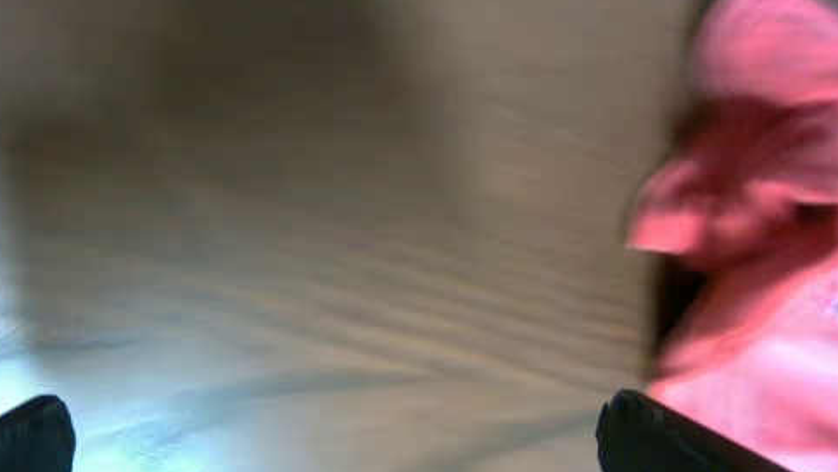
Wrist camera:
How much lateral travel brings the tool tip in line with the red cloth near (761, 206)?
About 0.167 m right.
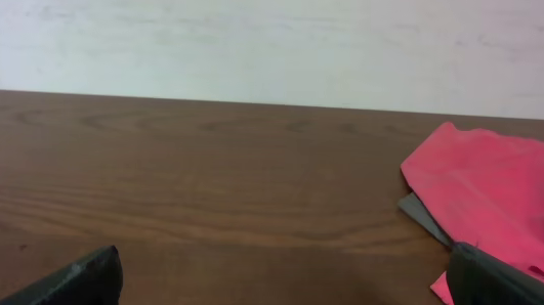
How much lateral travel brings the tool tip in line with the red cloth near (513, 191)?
About 0.264 m right.
